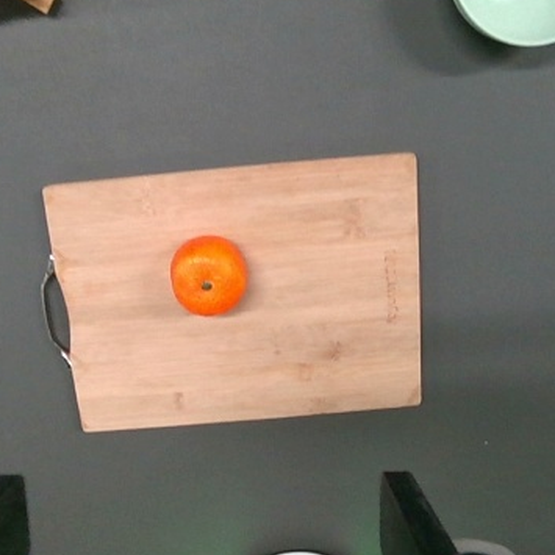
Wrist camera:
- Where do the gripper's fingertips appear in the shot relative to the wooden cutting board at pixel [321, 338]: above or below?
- below
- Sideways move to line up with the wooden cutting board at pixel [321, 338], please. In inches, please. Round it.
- right by 3 in
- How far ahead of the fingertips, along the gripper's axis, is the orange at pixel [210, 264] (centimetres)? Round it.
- 34 cm
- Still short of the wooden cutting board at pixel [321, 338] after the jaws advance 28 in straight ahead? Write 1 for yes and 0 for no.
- 0
